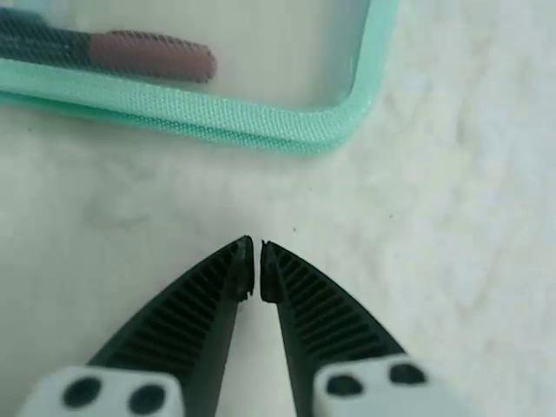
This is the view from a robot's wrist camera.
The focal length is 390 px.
By my estimate, point (x=490, y=80) is 18.2 cm from the camera.
In camera coordinates, point (x=524, y=102) has a depth of 18.1 cm.
The estimated depth of point (x=261, y=80) from the camera is 17.2 cm.
The distance from the camera to point (x=420, y=82) is 18.1 cm.
The camera depth at point (x=521, y=387) is 16.5 cm.
